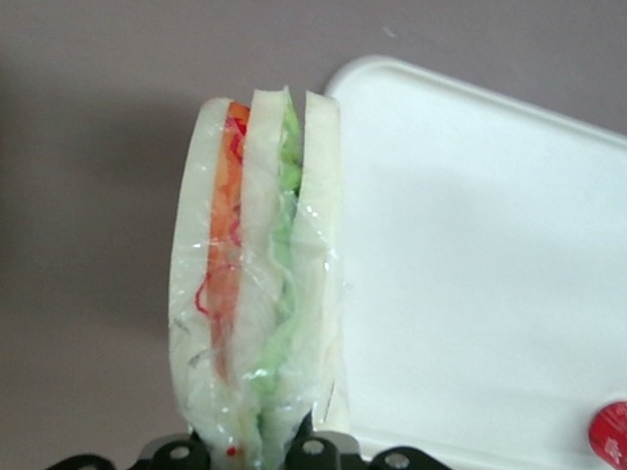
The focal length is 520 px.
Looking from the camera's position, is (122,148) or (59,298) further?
(59,298)

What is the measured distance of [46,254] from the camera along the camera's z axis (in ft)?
1.119

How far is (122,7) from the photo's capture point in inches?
12.11

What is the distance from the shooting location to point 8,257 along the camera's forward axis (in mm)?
340

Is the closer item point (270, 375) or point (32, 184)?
point (270, 375)

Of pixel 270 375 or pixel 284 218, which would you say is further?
pixel 284 218

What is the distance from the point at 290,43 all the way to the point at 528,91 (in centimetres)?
15.6

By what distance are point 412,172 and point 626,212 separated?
15.6 cm

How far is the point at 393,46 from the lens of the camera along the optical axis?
0.320 metres

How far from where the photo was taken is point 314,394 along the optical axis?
0.424 feet

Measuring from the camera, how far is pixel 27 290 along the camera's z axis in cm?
34.6

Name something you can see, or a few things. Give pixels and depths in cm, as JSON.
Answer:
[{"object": "sandwich", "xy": [253, 321], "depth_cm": 12.8}, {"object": "brown tabletop", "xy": [63, 66], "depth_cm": 31.4}]

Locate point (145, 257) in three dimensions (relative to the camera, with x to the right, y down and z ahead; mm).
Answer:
(-110, 14, 345)

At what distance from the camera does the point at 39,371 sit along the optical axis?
36.1 cm

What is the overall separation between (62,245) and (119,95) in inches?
4.09

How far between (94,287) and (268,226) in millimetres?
248

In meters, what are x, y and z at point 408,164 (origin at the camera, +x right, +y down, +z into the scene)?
(0.062, -0.046, 0.336)

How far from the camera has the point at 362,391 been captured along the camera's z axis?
373mm
